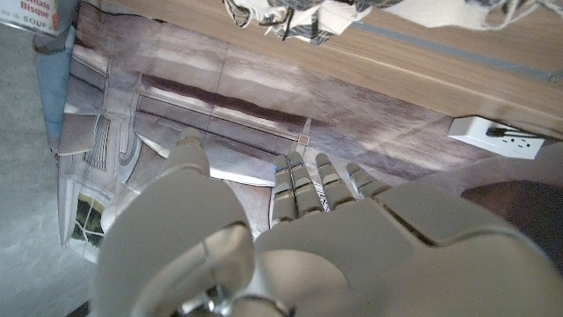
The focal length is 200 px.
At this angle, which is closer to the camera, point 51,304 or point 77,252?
point 77,252

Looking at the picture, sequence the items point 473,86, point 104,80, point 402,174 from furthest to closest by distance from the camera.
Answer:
point 104,80, point 402,174, point 473,86

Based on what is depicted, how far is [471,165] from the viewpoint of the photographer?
501mm

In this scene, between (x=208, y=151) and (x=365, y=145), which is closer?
(x=365, y=145)

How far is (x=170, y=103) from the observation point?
0.656m

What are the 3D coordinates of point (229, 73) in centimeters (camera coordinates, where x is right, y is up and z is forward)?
(-15.0, 25.6, 60.7)

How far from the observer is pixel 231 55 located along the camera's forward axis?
603mm

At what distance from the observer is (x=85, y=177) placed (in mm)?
790

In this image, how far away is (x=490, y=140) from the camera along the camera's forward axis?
0.432 m

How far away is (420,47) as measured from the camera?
286 millimetres

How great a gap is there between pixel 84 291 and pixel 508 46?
191.6 centimetres

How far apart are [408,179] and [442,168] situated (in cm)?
8.9

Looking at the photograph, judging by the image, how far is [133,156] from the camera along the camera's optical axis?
2.347ft

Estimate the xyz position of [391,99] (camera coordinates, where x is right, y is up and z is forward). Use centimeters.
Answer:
(30.4, 15.8, 52.3)

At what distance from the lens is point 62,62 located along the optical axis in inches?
27.80

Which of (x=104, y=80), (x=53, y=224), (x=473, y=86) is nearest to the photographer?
(x=473, y=86)

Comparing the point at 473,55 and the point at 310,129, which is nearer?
the point at 473,55

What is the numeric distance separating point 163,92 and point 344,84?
0.582 m

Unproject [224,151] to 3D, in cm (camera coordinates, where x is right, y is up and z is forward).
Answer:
(-16.1, 3.5, 59.8)

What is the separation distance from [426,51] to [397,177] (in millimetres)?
305

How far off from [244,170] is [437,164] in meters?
0.517

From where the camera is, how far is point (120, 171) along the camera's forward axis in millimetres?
738

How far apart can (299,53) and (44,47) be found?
2.974 feet
